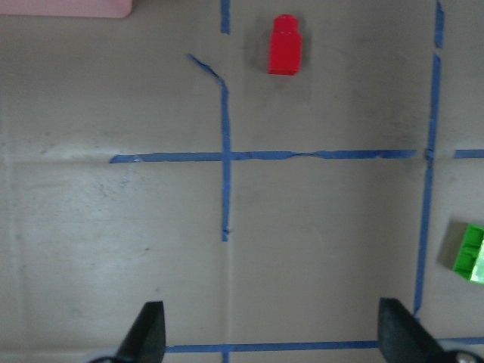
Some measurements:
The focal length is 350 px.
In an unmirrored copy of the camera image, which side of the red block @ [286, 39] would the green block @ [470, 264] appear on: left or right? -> right
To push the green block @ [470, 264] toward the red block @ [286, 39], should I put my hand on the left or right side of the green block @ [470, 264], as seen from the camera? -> right
